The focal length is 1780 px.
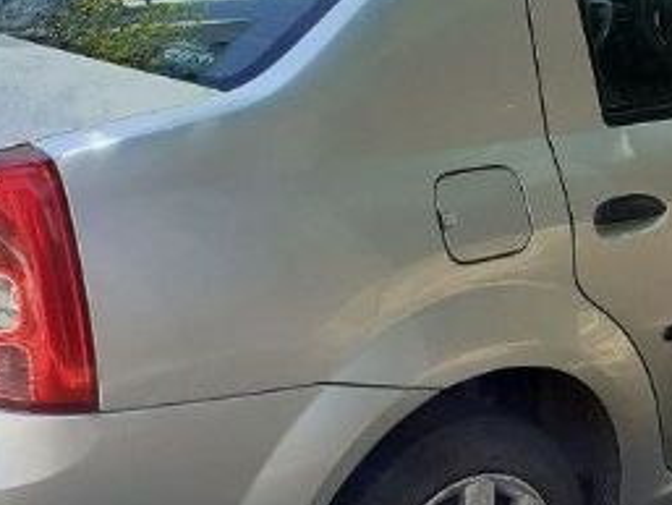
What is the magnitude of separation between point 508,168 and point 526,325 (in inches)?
10.8

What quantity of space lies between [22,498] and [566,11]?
1300mm

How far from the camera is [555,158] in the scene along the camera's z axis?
313 cm

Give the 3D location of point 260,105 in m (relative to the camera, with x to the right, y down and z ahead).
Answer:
(-0.12, -0.23, 2.85)

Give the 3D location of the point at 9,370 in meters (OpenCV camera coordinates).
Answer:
(-0.48, 0.18, 2.73)

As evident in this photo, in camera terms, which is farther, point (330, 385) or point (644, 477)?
point (644, 477)

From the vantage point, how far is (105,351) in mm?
2696

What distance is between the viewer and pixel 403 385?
2.93 meters

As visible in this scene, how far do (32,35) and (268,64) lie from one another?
560mm

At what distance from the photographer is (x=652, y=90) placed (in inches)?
132

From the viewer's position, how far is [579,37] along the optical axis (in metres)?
3.24

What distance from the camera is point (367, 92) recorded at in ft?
9.67

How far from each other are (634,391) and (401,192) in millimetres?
677

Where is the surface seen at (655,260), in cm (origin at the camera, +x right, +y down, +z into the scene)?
(59, 1, 325)

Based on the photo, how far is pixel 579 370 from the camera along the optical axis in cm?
318

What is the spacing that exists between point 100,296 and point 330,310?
0.38m

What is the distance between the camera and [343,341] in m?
2.87

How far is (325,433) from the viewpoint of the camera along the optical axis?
2865mm

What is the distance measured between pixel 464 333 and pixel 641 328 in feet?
1.46
